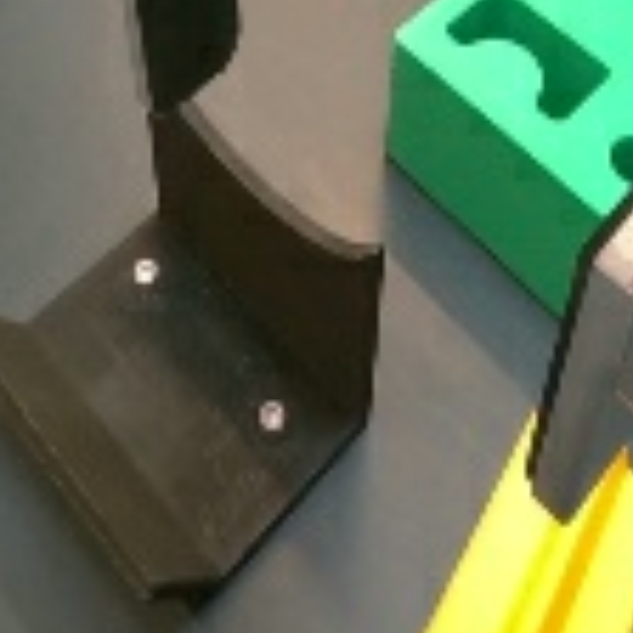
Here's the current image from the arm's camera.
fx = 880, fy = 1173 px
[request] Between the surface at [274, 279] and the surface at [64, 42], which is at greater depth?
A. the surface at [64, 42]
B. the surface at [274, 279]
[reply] A.
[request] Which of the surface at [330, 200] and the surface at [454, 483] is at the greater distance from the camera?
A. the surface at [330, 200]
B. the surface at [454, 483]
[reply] A.
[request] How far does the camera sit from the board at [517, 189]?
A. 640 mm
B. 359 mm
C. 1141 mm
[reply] B.
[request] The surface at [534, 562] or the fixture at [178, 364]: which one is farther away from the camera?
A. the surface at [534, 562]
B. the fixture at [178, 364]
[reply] B.
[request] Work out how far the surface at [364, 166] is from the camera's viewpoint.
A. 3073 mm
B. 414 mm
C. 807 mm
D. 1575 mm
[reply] B.
